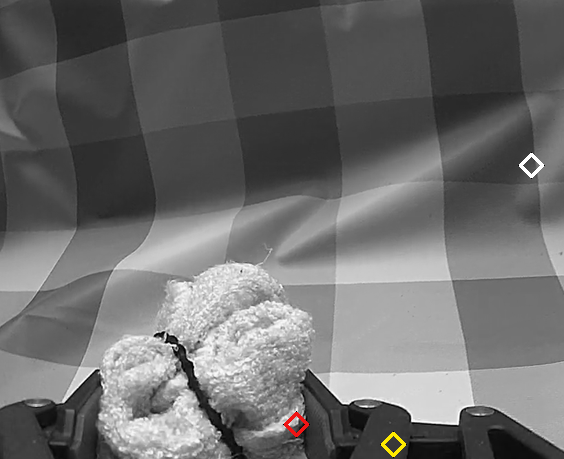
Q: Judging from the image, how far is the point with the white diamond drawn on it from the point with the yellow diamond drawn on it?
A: 26.7 centimeters
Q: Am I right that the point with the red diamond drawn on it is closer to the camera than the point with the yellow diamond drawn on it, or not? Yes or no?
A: no
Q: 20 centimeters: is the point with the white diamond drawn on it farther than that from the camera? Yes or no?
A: yes
